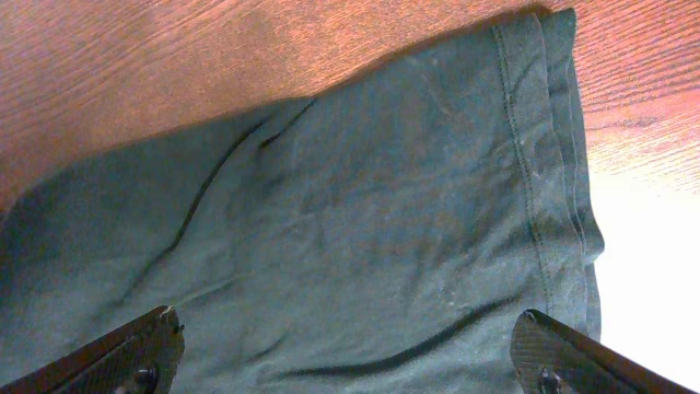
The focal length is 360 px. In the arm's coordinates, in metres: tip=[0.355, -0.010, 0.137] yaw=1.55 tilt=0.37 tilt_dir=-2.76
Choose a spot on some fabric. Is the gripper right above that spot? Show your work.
Fabric: at (351, 224)
Where the gripper would land: (380, 228)
Error right in the image ≈ -0.019 m
Error up in the image ≈ 0.002 m
Image right, in the arm's axes = (cos(yaw), sin(yaw)) = (cos(1.55), sin(1.55)) = (0.021, 1.000)
Image up, in the arm's axes = (-sin(yaw), cos(yaw)) = (-1.000, 0.021)
Move = error right × image right + error up × image up = -0.019 × (0.021, 1.000) + 0.002 × (-1.000, 0.021) = (-0.002, -0.019) m
Target = tip + move = (0.355, -0.010) + (-0.002, -0.019) = (0.353, -0.029) m
Length of the move = √((-0.002)² + (-0.019)²) = 0.019 m
Lined up (within 0.02 m)? 0.019 < 0.02, so yes
